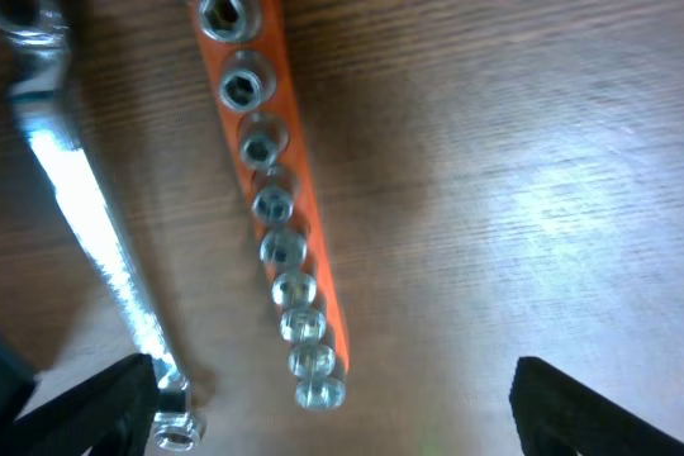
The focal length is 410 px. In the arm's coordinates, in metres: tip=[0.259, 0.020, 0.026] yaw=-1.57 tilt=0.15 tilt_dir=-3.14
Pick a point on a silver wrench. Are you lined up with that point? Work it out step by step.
Silver wrench: pixel (39, 39)
Spot straight below the gripper: (333, 291)
Gap right in the picture ~ -0.061 m
Gap up in the picture ~ 0.067 m
Picture right, in the arm's axes = (cos(yaw), sin(yaw)) = (cos(-1.57), sin(-1.57)) = (0.001, -1.000)
Picture up, in the arm's axes = (-sin(yaw), cos(yaw)) = (1.000, 0.001)
Move = gap right * picture right + gap up * picture up = -0.061 * (0.001, -1.000) + 0.067 * (1.000, 0.001) = (0.067, 0.061) m
New position = tip + move = (0.259, 0.020) + (0.067, 0.061) = (0.326, 0.081) m
Distance to move = sqrt(0.067**2 + 0.061**2) = 0.091 m
Lined up (within 0.02 m)? 0.091 >= 0.02, so no
